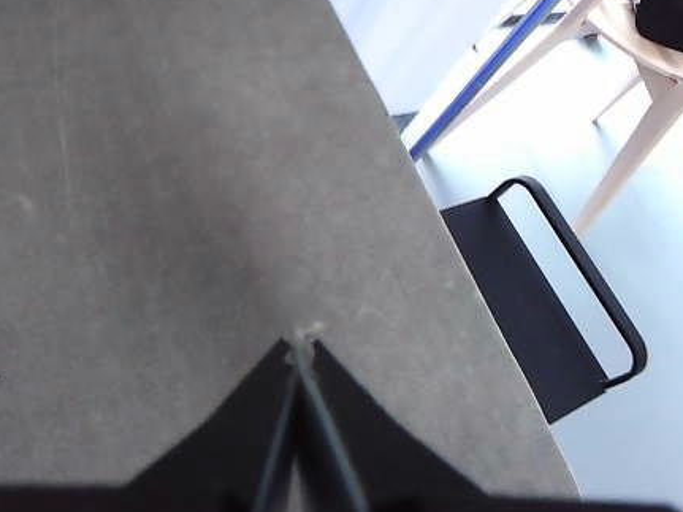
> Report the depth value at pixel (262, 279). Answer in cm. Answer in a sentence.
Measured from the camera, pixel (262, 279) is 52.4 centimeters away.
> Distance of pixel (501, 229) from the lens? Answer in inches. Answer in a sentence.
The estimated depth of pixel (501, 229) from the camera is 47.2 inches.
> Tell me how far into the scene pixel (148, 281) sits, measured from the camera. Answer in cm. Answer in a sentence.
The distance from the camera to pixel (148, 281) is 48.8 centimeters.
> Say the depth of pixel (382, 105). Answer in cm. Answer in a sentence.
Seen from the camera, pixel (382, 105) lies at a depth of 65.5 centimeters.
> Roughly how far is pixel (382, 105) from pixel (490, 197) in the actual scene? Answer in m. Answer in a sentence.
Pixel (490, 197) lies at a distance from pixel (382, 105) of about 0.607 meters.
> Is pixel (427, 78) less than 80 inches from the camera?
yes
